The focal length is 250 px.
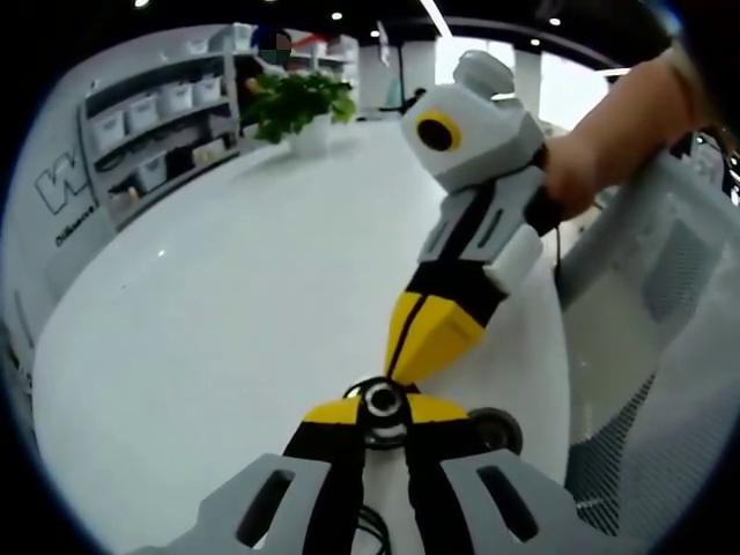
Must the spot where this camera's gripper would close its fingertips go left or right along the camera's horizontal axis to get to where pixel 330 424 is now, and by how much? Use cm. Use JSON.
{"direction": "left", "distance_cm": 2.2}

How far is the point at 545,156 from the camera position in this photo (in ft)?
0.398

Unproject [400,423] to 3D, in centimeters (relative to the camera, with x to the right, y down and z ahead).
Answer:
(1.1, 7.1, 11.2)

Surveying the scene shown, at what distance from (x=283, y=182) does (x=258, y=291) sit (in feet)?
1.186

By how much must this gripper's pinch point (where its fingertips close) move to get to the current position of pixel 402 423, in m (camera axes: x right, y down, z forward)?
(0.009, 0.013, -0.004)

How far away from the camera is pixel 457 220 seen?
0.144 m

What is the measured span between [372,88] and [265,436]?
4.853 metres

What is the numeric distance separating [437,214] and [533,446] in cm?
28.6

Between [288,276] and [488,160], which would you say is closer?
[488,160]

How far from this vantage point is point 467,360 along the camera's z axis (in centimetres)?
15.7

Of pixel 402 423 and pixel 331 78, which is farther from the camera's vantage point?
pixel 331 78

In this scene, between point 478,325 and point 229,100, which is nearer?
point 478,325

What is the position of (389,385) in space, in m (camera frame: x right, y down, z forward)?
(0.005, 0.054, 0.125)

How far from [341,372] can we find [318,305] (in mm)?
68

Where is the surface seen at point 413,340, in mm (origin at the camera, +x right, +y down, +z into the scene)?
(16, 26, 114)

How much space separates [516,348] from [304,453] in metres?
0.159

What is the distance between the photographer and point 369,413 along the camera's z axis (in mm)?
114

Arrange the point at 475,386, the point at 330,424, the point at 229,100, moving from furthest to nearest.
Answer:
the point at 229,100
the point at 475,386
the point at 330,424

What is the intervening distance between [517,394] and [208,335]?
253mm

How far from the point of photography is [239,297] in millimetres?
216

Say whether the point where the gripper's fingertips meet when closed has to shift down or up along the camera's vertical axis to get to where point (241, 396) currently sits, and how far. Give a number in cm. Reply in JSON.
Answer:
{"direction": "down", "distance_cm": 2.0}

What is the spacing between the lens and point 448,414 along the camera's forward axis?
86mm

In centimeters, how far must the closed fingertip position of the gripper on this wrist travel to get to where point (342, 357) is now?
5.8

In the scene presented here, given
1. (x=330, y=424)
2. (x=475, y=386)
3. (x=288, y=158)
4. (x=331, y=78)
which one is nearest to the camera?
(x=330, y=424)

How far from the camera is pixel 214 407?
133mm

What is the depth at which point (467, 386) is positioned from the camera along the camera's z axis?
0.143 m

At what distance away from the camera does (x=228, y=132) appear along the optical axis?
1.888 m
